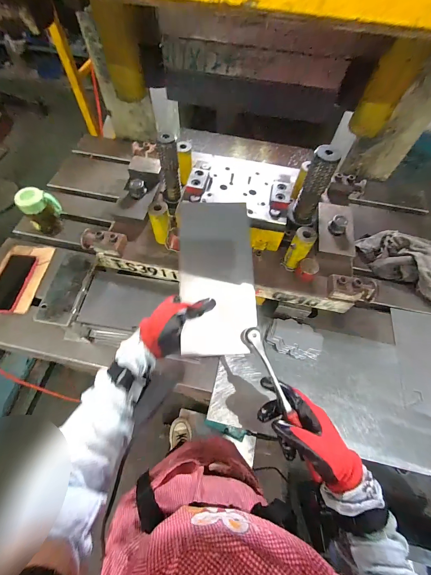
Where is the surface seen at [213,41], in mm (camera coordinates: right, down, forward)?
(-2, -284, 297)

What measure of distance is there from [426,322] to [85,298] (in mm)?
850

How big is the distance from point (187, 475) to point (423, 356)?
60.9 cm

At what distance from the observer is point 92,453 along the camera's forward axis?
305 mm

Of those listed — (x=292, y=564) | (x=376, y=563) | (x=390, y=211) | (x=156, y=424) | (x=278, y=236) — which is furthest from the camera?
(x=156, y=424)

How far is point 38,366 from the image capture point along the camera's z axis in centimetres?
144.7

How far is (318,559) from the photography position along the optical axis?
0.759 feet

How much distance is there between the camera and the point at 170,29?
0.968 feet

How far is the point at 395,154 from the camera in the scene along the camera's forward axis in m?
0.837

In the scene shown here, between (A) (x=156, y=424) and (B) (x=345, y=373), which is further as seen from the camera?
(A) (x=156, y=424)

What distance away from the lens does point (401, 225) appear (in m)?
0.924

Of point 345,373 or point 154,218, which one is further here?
point 345,373

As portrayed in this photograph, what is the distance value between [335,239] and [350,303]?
165 millimetres

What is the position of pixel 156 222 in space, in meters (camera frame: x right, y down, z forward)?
(-0.123, -0.135, 0.535)

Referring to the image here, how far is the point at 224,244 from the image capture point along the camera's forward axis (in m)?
0.428

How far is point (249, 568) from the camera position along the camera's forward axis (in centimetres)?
21.3

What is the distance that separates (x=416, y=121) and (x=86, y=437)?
108.1 centimetres

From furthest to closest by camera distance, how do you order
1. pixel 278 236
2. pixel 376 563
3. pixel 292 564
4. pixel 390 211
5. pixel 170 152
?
pixel 390 211, pixel 278 236, pixel 170 152, pixel 376 563, pixel 292 564

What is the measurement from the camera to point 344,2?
0.327ft

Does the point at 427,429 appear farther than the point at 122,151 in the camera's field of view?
No

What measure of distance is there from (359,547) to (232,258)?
16.08 inches

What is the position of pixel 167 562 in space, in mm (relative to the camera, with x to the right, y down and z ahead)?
(-40, 229, 214)

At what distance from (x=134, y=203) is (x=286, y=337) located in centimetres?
49.1
